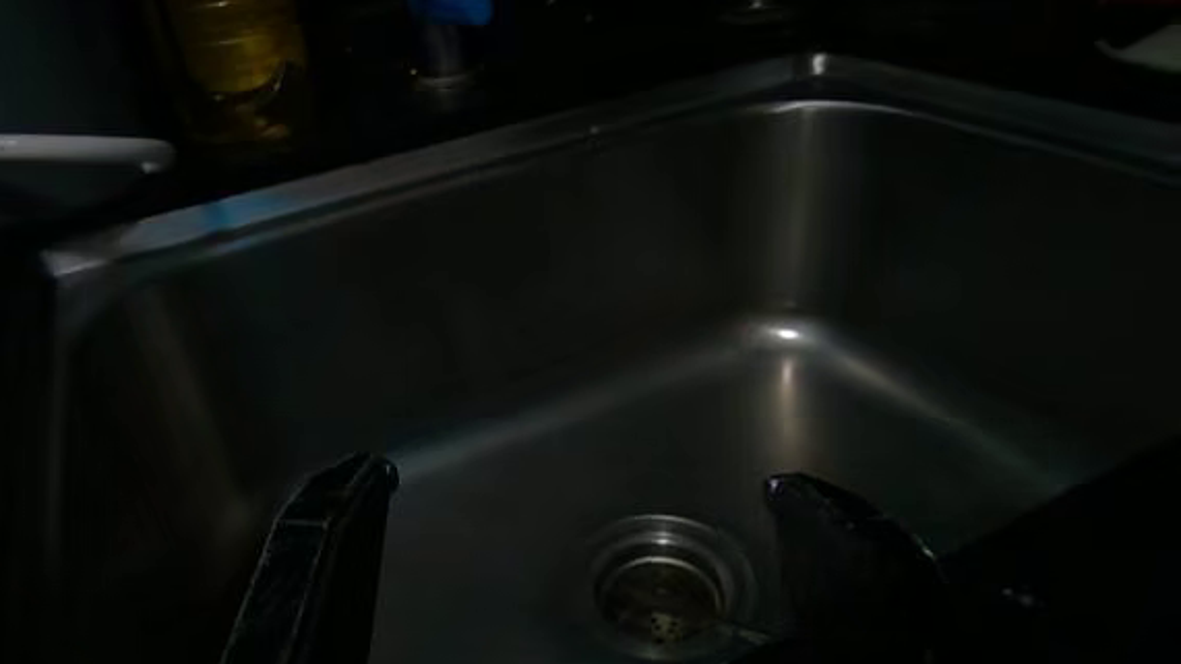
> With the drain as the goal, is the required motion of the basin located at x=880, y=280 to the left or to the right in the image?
left
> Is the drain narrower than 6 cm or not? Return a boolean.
false
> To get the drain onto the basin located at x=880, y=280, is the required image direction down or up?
up
